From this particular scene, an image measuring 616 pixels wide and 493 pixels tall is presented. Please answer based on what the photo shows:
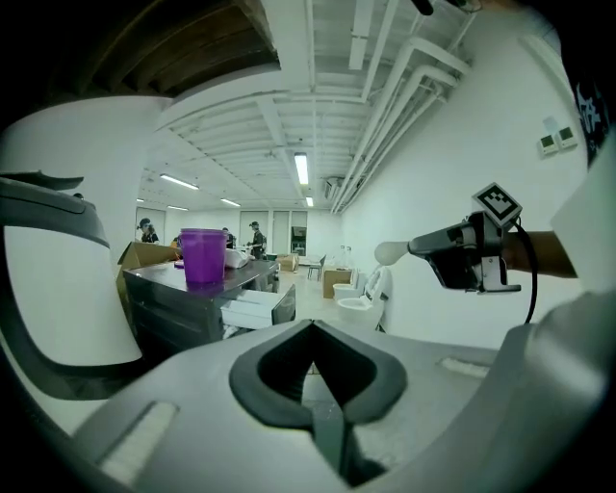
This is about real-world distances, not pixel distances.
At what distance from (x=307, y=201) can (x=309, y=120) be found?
282.3 centimetres

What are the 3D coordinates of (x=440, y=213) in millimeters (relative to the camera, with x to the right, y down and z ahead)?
(1107, -295, 965)

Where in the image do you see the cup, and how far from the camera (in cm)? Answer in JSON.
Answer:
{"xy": [204, 255], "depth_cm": 39.1}

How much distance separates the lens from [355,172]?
2442 millimetres

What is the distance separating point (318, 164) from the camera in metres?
2.794

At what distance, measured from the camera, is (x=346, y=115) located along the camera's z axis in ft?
4.677

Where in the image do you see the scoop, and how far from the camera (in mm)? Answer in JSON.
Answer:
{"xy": [389, 253], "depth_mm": 240}

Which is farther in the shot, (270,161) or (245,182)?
(245,182)

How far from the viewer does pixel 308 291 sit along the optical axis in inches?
137.74

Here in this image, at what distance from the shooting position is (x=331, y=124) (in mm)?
1640

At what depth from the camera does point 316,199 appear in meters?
4.442

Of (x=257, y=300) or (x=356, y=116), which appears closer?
(x=257, y=300)

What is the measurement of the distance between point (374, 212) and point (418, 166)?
124.7 cm

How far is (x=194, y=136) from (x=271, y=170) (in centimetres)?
180.1

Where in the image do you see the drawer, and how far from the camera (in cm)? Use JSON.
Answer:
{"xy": [253, 309], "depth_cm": 36.4}

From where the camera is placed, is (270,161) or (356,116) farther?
(270,161)

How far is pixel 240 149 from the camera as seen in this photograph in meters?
2.192

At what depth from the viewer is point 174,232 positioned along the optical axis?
364.6cm

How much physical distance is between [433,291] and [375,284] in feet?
2.940

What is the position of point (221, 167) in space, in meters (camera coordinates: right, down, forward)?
(-1.981, -1.846, 2.763)
